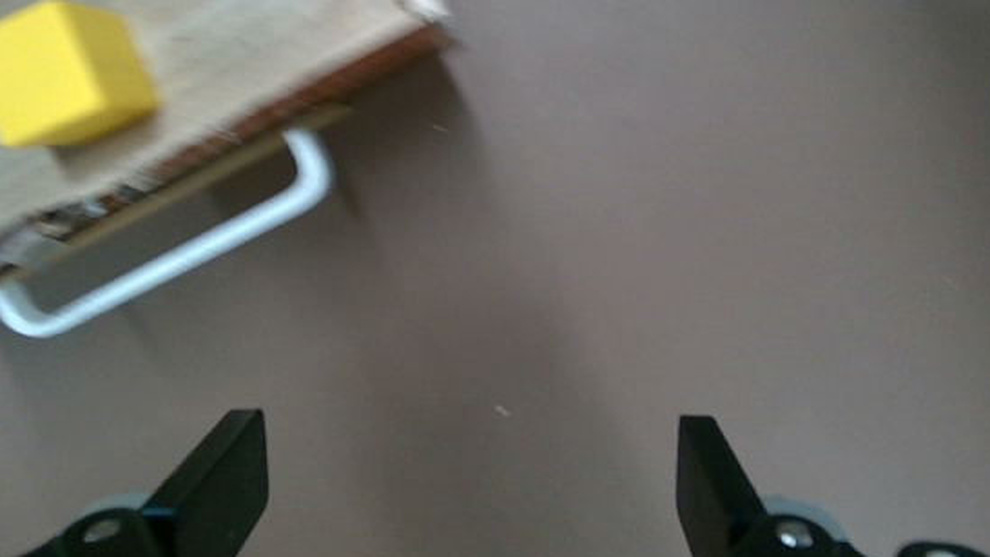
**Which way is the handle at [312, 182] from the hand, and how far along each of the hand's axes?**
8.8 cm left, 3.7 cm up and 17.5 cm forward

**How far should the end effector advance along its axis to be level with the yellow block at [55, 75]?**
13.5 cm

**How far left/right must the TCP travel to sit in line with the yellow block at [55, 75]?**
18.2 cm left

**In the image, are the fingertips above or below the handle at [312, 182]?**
below

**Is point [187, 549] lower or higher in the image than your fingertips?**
lower

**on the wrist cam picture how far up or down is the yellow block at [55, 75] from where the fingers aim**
8.7 cm up

